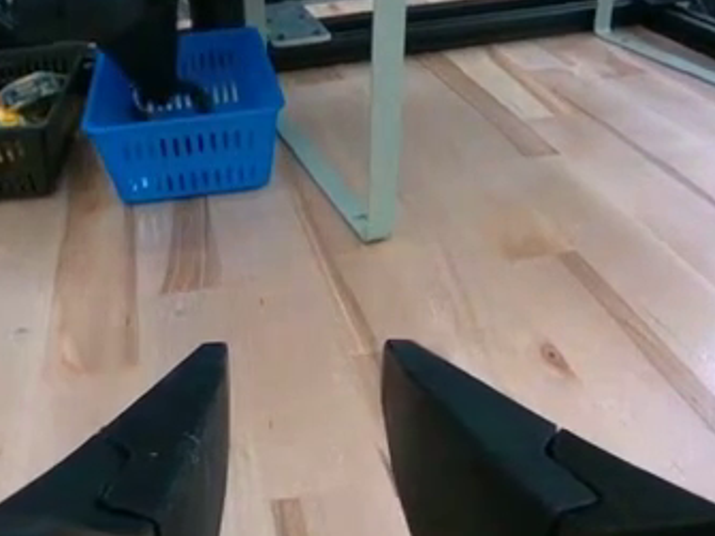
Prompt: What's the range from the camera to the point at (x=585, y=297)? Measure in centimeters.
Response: roughly 33.8 cm

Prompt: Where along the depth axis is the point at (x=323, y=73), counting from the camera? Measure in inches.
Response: roughly 22.5 in

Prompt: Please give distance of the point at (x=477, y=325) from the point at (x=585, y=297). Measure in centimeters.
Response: roughly 5.5 cm

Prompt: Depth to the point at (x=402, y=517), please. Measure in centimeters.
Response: roughly 24.2 cm

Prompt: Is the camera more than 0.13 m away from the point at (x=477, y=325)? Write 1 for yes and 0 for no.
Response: 1

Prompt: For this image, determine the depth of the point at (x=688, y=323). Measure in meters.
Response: roughly 0.323 m

